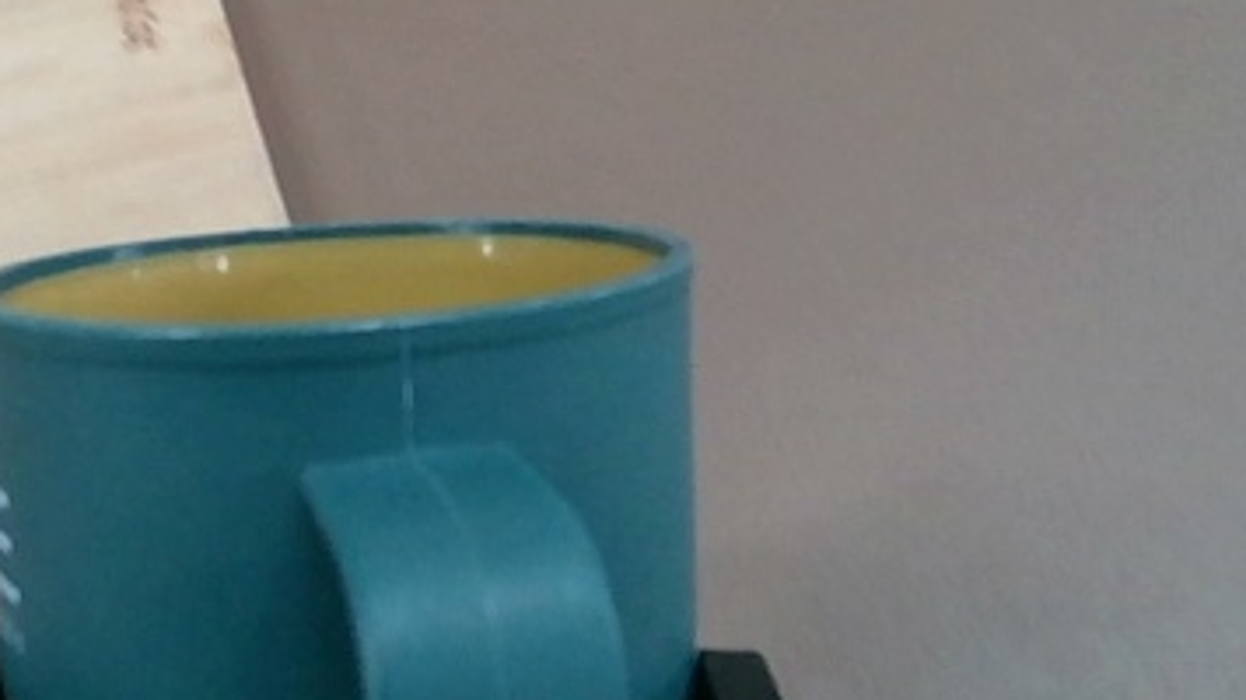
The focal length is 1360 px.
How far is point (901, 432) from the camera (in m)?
0.287
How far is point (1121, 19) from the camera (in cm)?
36.5
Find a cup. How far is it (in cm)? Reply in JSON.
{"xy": [337, 495], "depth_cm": 11.3}
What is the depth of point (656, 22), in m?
0.381
